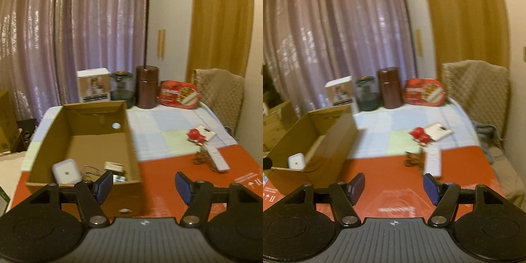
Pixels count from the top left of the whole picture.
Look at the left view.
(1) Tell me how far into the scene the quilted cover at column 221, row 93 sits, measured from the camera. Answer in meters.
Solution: 0.885 m
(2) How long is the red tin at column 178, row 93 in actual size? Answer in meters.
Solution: 0.208 m
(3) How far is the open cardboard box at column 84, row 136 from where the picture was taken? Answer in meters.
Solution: 0.553 m
